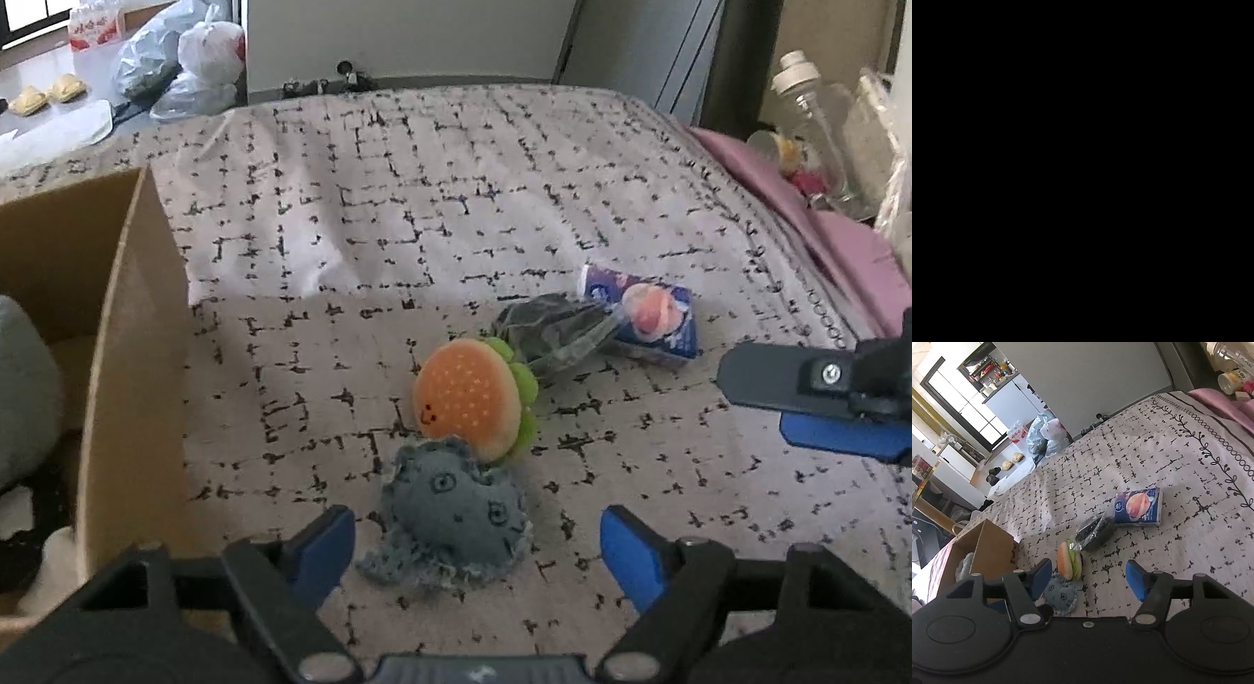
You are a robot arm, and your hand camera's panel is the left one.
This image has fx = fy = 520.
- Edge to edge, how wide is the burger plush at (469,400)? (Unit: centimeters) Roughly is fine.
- Roughly 5 centimeters.
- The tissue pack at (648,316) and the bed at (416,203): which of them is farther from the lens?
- The bed is the farther one.
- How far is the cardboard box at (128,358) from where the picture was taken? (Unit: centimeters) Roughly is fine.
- Maybe 14 centimeters.
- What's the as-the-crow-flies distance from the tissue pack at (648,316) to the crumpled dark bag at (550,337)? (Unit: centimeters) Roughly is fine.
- My estimate is 8 centimeters.
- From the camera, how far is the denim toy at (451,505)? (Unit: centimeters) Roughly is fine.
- It's roughly 20 centimeters from the lens.
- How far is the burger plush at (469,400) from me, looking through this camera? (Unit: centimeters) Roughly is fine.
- 22 centimeters.
